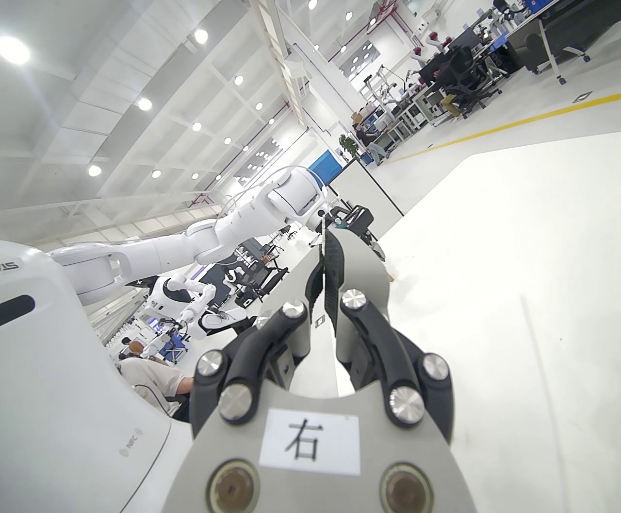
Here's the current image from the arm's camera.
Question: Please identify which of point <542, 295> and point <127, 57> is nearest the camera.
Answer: point <542, 295>

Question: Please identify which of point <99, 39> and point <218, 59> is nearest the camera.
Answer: point <99, 39>

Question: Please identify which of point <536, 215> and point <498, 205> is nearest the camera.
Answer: point <536, 215>

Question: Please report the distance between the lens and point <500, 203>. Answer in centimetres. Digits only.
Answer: 40.7

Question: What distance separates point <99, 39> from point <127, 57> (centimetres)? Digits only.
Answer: 39.4

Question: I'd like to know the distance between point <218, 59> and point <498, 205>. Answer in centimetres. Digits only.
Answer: 494.0

